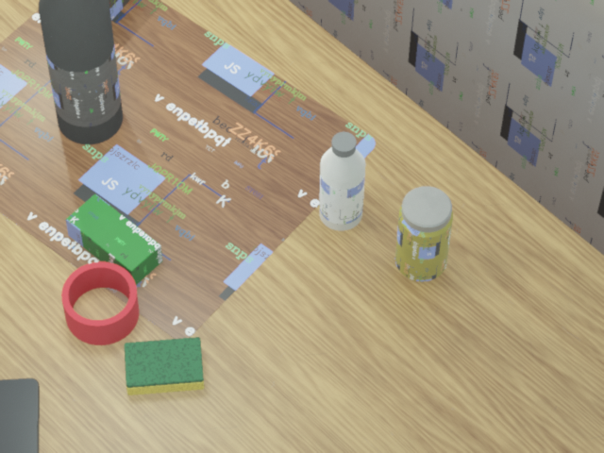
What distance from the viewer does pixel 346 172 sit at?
2288 mm

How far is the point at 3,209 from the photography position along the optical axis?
2399 mm

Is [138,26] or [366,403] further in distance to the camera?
[138,26]

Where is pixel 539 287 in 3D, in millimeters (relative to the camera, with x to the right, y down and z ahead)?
(300, 77, 2340)

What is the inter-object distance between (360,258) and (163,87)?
380 millimetres

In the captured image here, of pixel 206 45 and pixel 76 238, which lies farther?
pixel 206 45

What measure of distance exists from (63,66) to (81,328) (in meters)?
0.33

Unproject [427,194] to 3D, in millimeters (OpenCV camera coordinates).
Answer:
(154, -39, 2262)

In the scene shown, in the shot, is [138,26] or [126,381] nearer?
[126,381]

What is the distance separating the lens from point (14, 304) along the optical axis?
2.32 metres

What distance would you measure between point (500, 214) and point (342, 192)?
227mm

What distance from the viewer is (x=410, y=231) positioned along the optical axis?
225.6cm

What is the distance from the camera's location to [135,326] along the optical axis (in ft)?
7.55

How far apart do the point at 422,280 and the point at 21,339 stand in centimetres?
50.7

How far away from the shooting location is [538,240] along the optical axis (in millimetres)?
2379

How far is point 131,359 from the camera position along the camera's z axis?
2.25 m

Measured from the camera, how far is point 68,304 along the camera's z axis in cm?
226.4

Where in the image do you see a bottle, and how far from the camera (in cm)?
(342, 183), 229.7 cm
